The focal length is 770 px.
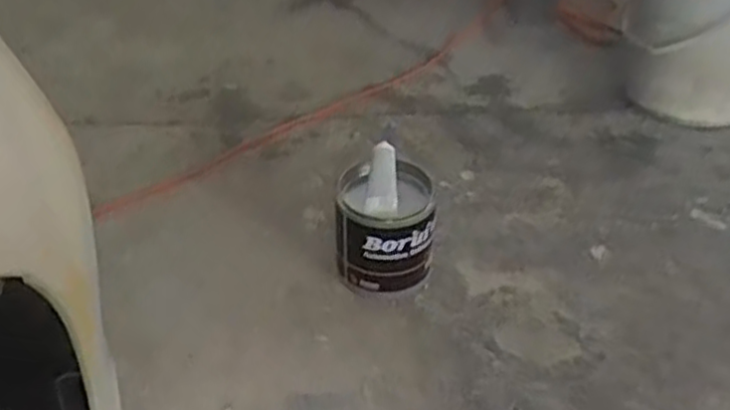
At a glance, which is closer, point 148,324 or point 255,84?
point 148,324

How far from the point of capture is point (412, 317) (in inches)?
44.47

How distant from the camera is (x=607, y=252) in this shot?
4.041ft

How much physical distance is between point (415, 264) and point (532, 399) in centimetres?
25.2

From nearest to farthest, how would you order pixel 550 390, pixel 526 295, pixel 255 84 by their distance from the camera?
pixel 550 390 → pixel 526 295 → pixel 255 84

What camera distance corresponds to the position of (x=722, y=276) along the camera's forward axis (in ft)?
3.936

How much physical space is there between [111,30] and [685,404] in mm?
1415

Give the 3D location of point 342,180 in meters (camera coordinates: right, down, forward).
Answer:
(-0.033, -0.035, 1.120)

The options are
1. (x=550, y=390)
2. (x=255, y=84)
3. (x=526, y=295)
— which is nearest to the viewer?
(x=550, y=390)

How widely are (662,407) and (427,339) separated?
0.325 meters

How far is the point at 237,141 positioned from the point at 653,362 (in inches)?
32.98

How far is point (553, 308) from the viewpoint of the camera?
1.162 metres

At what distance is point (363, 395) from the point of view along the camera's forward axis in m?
1.032

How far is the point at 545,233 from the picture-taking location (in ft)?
4.127

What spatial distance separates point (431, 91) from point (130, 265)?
2.484 ft

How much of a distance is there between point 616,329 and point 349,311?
1.262ft

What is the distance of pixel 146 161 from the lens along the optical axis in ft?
4.632

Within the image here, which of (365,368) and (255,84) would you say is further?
(255,84)

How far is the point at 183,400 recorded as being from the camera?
989 millimetres

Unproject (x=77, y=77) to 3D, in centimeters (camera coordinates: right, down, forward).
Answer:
(-65.9, -29.3, 176.4)

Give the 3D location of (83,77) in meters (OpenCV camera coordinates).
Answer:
(-0.643, -0.292, 1.758)

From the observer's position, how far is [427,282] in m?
1.175
